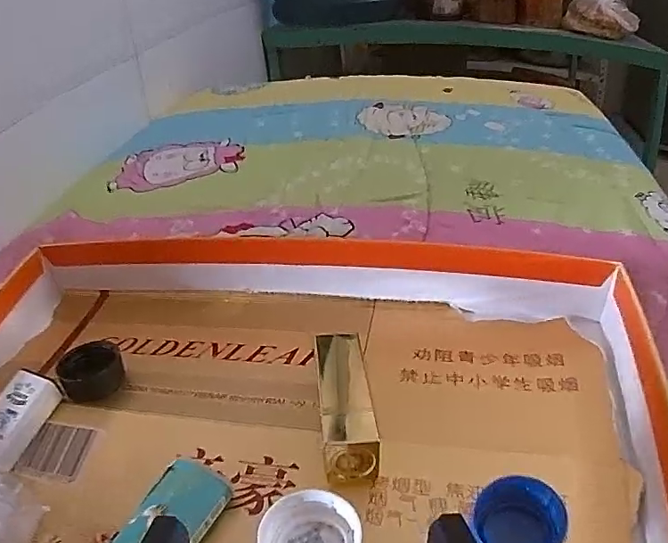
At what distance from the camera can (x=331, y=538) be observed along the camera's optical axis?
0.480ft

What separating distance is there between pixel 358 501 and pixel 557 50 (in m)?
1.025

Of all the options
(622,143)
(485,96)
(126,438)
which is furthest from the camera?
(485,96)

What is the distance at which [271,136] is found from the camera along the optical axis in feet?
1.568

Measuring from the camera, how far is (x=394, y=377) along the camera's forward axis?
0.696 feet

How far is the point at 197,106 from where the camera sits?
615 mm

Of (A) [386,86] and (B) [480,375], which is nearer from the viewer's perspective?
(B) [480,375]

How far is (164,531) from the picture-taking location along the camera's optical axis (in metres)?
0.101

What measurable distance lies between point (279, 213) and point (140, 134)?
29.5cm

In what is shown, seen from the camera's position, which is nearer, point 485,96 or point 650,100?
point 485,96

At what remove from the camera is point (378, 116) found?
503 millimetres

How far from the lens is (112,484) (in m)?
0.174

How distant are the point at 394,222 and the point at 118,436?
20.1 cm

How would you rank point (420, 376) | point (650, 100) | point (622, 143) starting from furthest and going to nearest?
point (650, 100) > point (622, 143) > point (420, 376)

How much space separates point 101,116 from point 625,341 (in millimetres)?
511

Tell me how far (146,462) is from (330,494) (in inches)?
2.87

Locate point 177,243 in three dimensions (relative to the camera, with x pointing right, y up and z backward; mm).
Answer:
(-76, 15, -261)

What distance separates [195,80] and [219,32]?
0.139 m

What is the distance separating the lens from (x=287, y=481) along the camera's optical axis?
0.171 metres

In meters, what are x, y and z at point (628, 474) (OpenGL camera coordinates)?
(0.105, -0.066, -0.162)

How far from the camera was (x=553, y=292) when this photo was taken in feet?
0.765

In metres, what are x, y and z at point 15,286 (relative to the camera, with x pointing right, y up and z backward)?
(-0.167, -0.001, -0.255)

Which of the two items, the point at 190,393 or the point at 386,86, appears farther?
the point at 386,86
